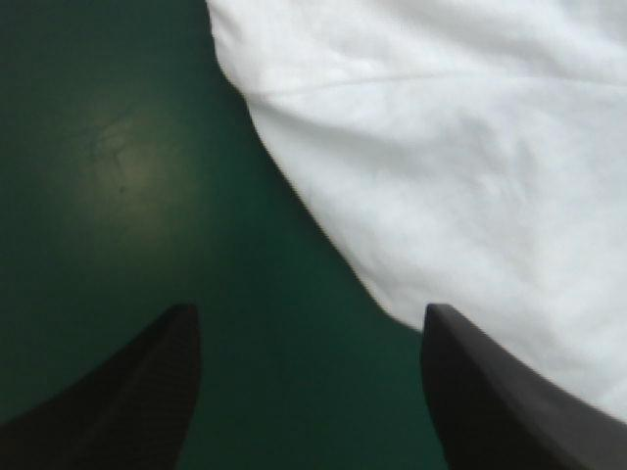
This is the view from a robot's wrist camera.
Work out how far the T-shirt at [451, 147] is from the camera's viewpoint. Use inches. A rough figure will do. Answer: 6
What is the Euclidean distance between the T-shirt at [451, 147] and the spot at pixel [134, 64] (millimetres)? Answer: 109
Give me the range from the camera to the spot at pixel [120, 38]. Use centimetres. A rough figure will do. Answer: 16
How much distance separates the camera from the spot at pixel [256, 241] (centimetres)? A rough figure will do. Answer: 18
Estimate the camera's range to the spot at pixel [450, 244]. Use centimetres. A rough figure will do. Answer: 17
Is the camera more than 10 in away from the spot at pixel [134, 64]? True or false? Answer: false
